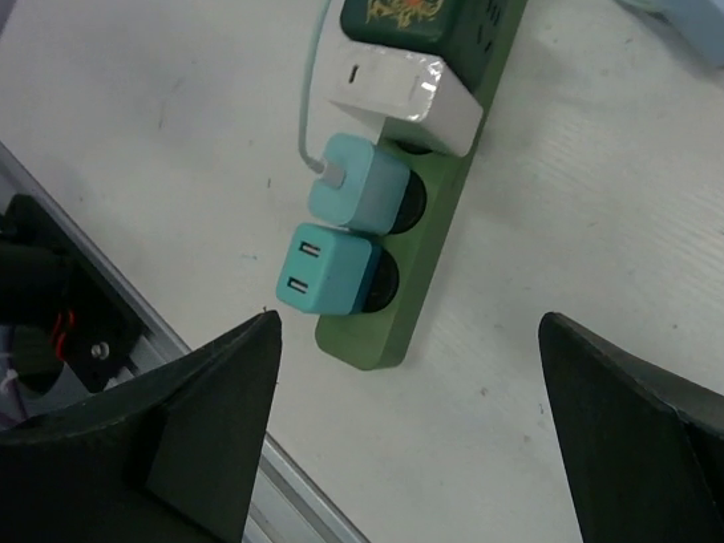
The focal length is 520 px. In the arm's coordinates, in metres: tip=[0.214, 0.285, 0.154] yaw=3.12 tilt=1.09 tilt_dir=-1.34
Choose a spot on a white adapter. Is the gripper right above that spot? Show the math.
White adapter: pixel (401, 89)
Going straight down, the gripper lands at: (527, 333)
Gap right in the picture ≈ -0.026 m
Gap up in the picture ≈ 0.098 m
Picture right, in the arm's axes = (cos(yaw), sin(yaw)) = (cos(3.12), sin(3.12)) = (-1.000, 0.022)
Picture up, in the arm's axes = (-sin(yaw), cos(yaw)) = (-0.022, -1.000)
Move = gap right · picture right + gap up · picture up = -0.026 · (-1.000, 0.022) + 0.098 · (-0.022, -1.000) = (0.024, -0.099) m
New position = tip + move = (0.214, 0.285) + (0.024, -0.099) = (0.238, 0.186) m
Distance to move = √(0.024² + (-0.099)²) = 0.102 m
Lined up (within 0.02 m)? 0.102 ≥ 0.02, so no
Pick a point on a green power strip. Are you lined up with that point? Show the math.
Green power strip: pixel (369, 340)
Going straight down, the gripper lands at: (527, 333)
Gap right in the picture ≈ -0.077 m
Gap up in the picture ≈ -0.004 m
Picture right, in the arm's axes = (cos(yaw), sin(yaw)) = (cos(3.12), sin(3.12)) = (-1.000, 0.022)
Picture up, in the arm's axes = (-sin(yaw), cos(yaw)) = (-0.022, -1.000)
Move = gap right · picture right + gap up · picture up = -0.077 · (-1.000, 0.022) + (-0.004) · (-0.022, -1.000) = (0.077, 0.002) m
New position = tip + move = (0.214, 0.285) + (0.077, 0.002) = (0.291, 0.287) m
Distance to move = √(0.077² + 0.002²) = 0.077 m
Lined up (within 0.02 m)? 0.077 ≥ 0.02, so no
